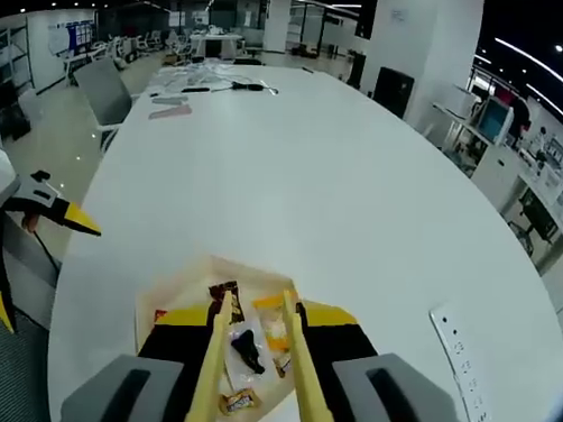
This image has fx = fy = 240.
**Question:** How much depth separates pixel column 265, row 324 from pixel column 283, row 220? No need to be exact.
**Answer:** around 0.16 m

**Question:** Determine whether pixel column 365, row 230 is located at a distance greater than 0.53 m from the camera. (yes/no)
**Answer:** no

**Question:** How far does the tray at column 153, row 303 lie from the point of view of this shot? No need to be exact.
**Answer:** around 0.24 m

